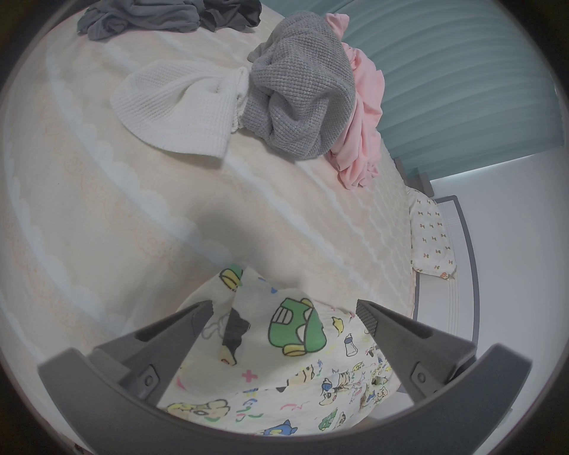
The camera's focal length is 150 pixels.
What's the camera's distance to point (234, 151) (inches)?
5.1 inches
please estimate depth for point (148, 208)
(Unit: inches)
3.2 inches
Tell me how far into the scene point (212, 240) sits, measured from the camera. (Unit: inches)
4.2 inches
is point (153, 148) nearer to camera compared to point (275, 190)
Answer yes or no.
yes
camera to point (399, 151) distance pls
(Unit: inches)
45.0 inches
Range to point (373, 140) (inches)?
10.0 inches
